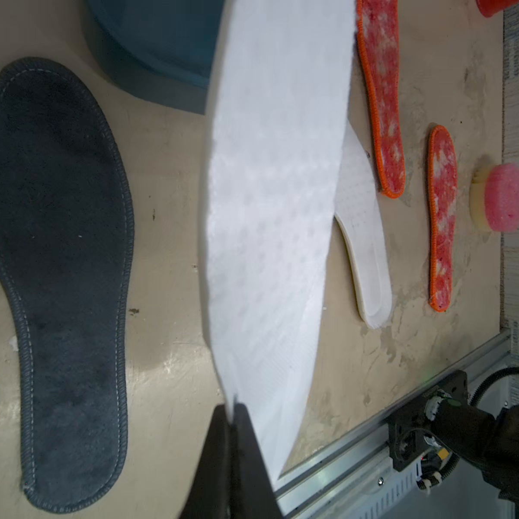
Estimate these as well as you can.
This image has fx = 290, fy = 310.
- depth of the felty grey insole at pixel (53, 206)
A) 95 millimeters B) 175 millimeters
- B
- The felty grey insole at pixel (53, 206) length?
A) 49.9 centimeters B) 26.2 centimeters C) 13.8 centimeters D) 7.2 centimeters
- B
